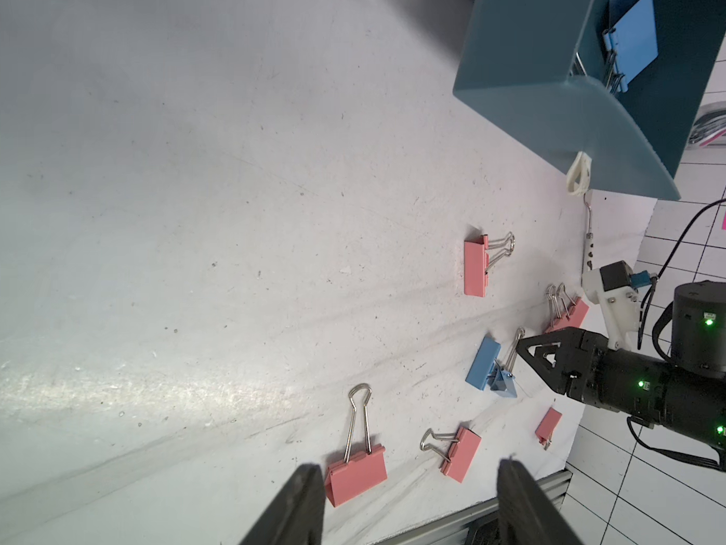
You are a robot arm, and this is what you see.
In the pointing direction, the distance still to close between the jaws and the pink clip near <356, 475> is 0.120 m.
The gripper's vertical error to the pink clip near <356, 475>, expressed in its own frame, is 0.169 m down.
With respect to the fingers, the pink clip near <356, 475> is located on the left.
